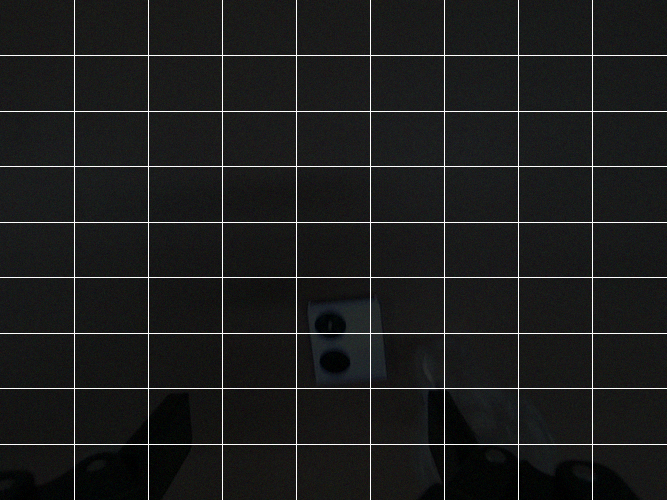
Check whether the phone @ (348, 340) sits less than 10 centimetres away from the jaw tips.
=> No
